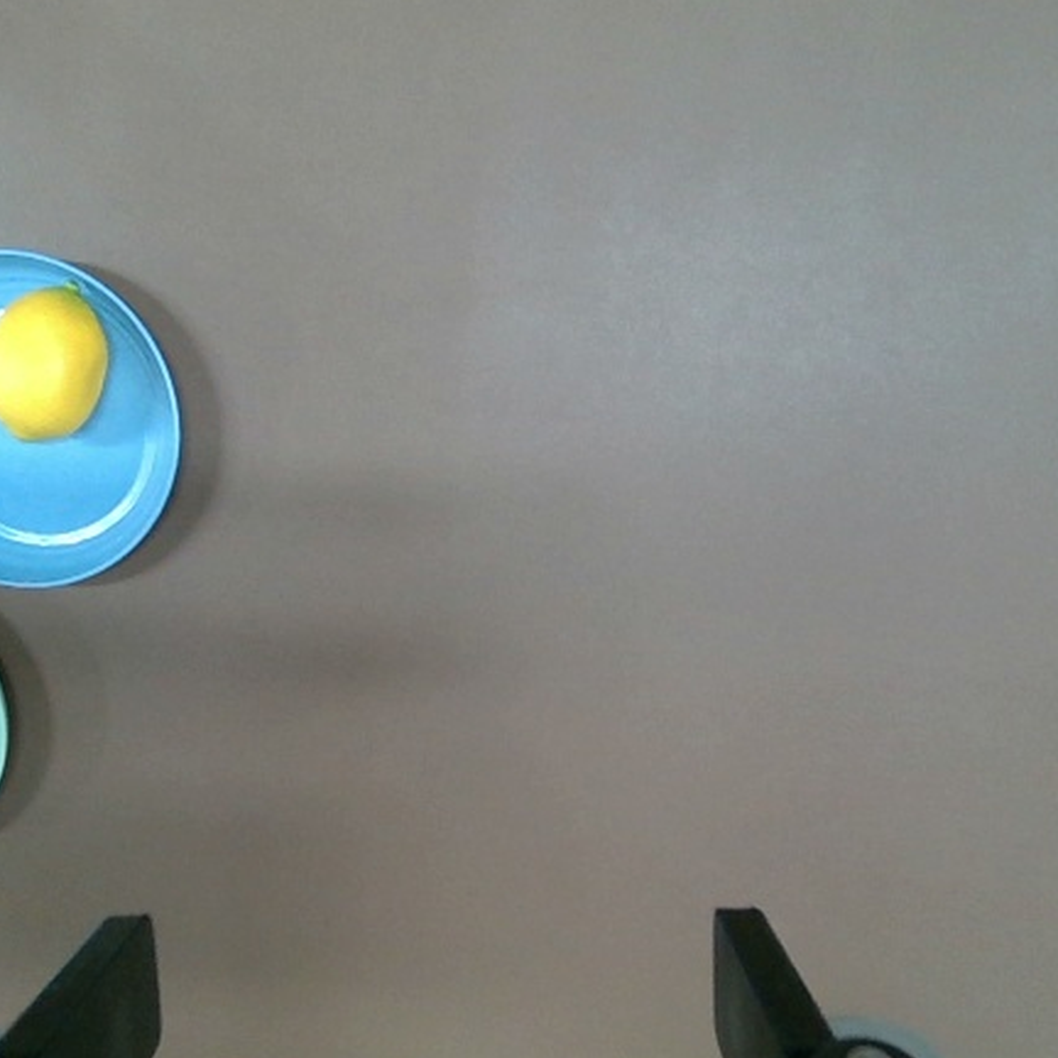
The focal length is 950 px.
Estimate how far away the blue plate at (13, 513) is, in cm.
56.5
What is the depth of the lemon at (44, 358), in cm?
51.6
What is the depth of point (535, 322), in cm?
56.0
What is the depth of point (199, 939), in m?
0.650
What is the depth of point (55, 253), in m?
0.567
